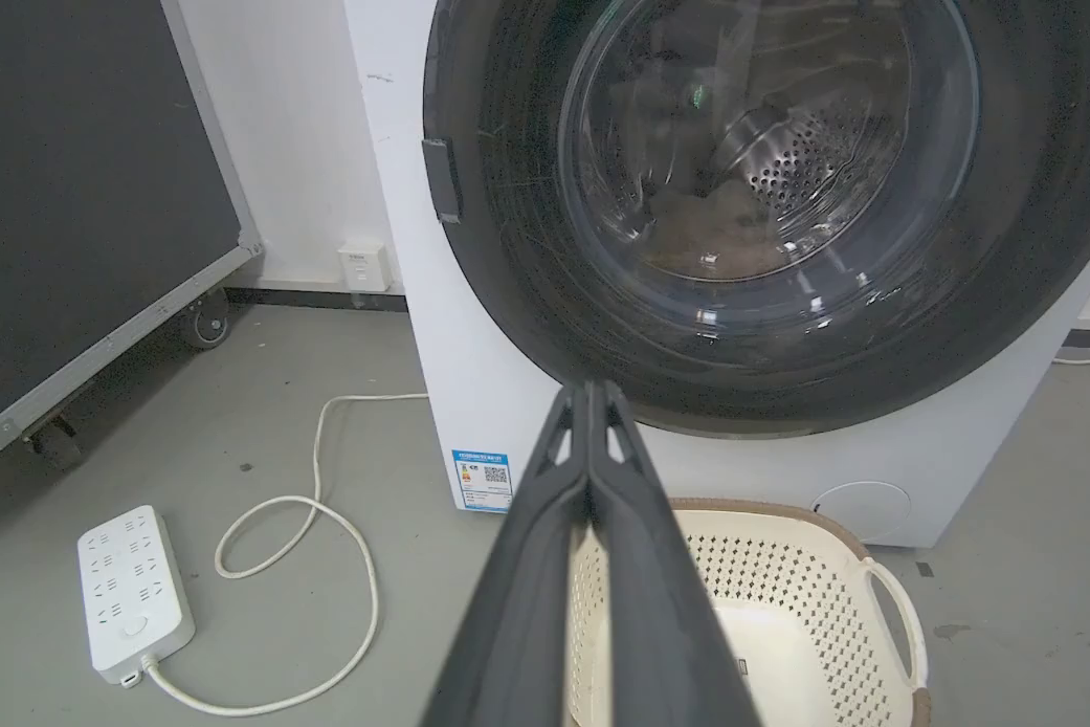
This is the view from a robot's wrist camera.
- the basket at (788, 572) depth value (cm): 56.1
- estimated 3D distance, the white power strip at (136, 611) to the basket at (788, 572) (cm): 74.9
- breadth of the white power strip at (136, 611) (cm): 10.9
